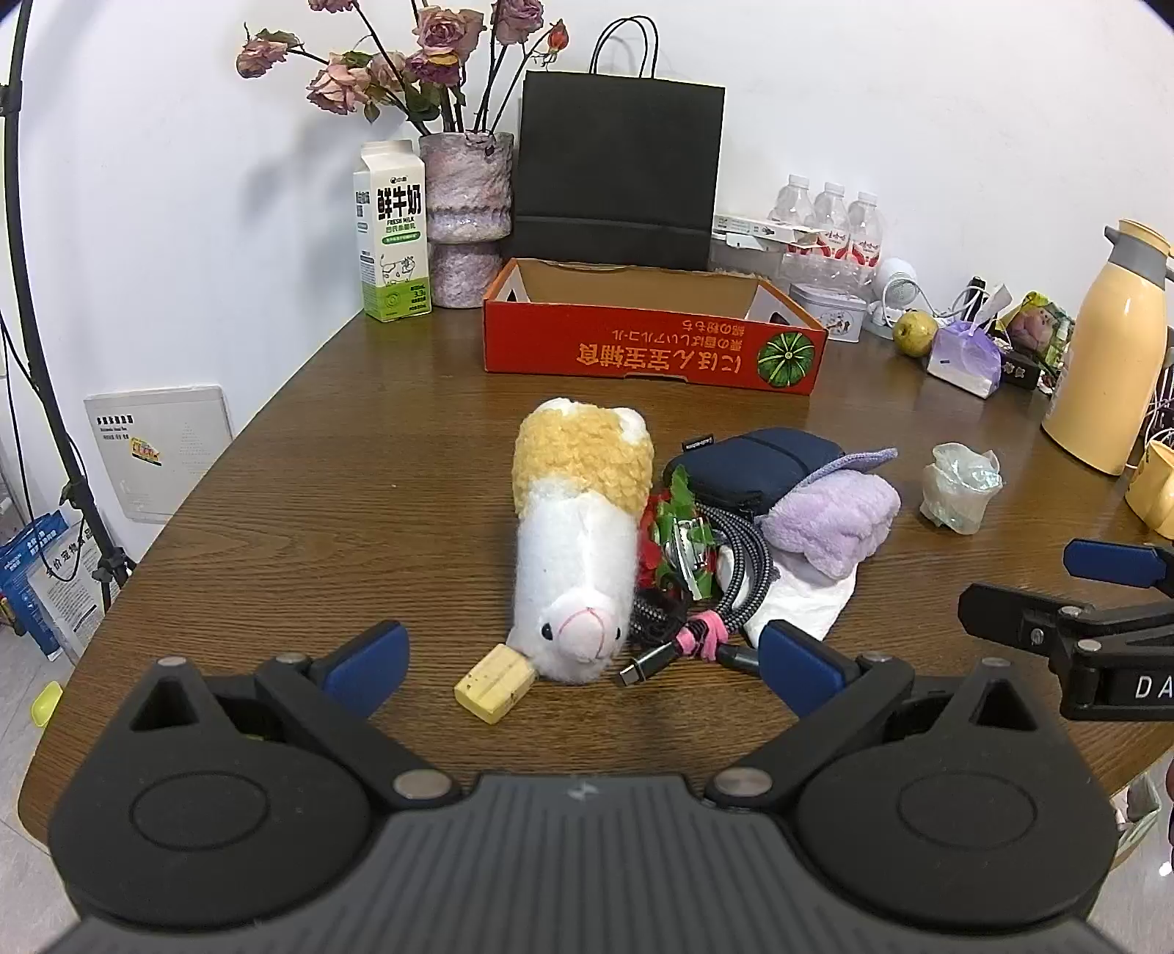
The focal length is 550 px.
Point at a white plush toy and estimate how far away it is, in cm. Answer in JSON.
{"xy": [580, 459], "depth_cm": 21.5}
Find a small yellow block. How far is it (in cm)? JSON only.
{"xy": [503, 677], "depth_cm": 21.6}
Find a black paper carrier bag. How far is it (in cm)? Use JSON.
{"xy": [617, 157], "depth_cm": 59.1}
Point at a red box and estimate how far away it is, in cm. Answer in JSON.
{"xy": [552, 319], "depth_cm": 47.2}
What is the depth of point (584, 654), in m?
0.199
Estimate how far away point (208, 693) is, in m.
0.070
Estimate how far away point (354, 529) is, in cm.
30.5
